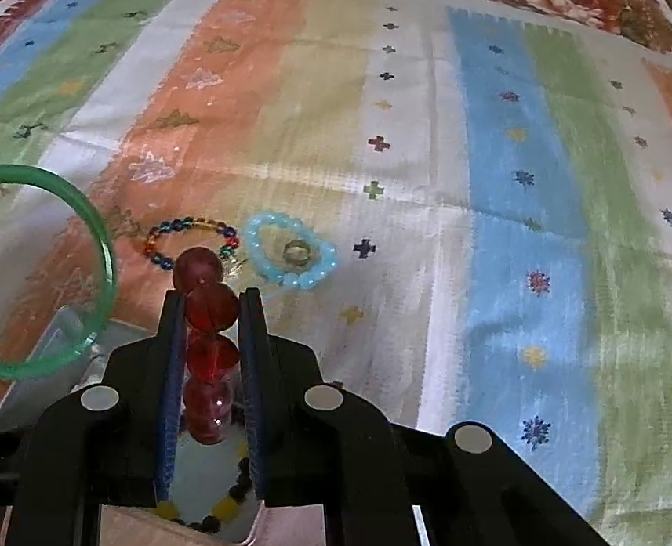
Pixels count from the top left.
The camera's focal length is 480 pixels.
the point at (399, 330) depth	12.8 in
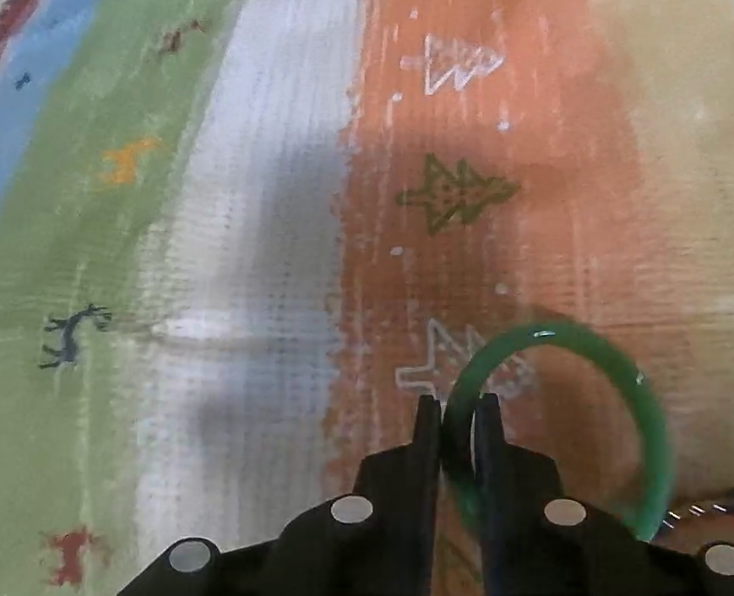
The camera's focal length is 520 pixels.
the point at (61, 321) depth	7.1 in
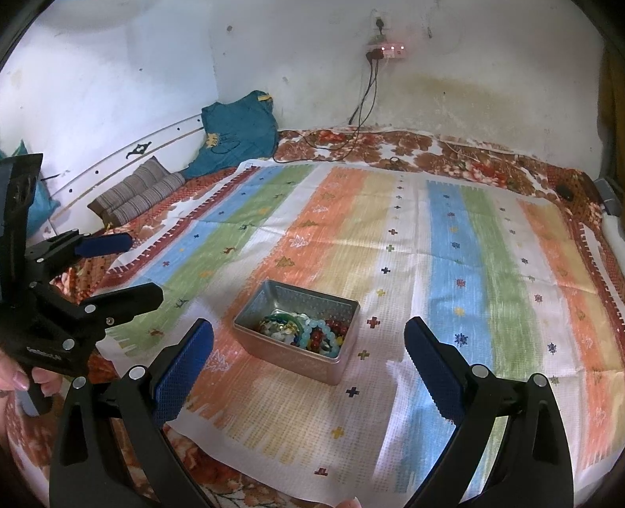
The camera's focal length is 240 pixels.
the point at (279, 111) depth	44.4 in
